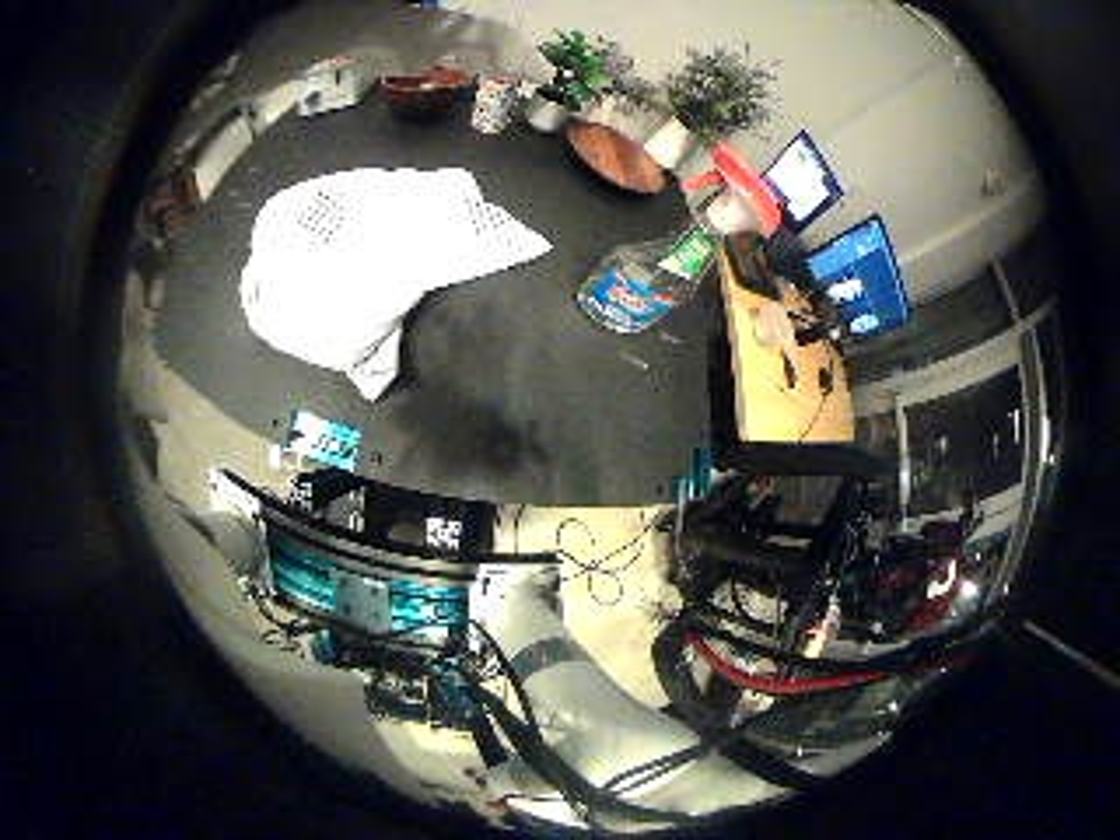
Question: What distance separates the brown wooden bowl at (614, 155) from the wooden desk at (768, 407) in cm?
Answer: ~71.6 cm

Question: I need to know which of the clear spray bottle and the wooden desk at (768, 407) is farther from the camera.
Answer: The wooden desk

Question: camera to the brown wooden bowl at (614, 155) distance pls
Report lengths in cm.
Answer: ~51.6 cm

